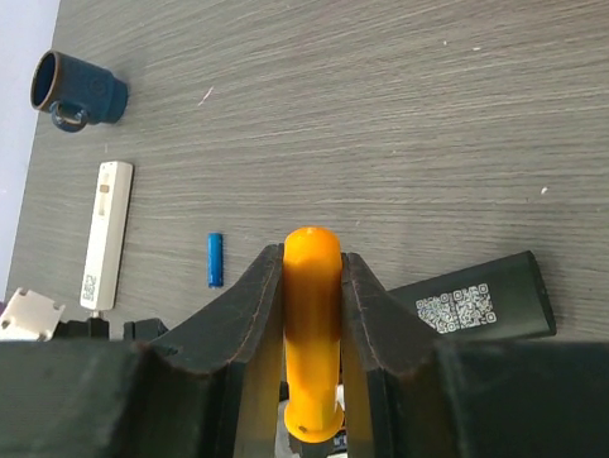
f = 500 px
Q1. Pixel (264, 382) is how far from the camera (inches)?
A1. 3.1 inches.

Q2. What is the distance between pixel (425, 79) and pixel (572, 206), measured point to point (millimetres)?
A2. It comes to 115 millimetres.

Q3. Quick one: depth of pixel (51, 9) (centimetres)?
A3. It's about 77.9 centimetres away.

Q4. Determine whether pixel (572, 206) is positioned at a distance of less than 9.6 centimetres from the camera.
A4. no

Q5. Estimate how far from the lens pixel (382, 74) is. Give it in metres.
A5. 0.312 metres from the camera.

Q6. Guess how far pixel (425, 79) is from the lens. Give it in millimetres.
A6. That's 290 millimetres.

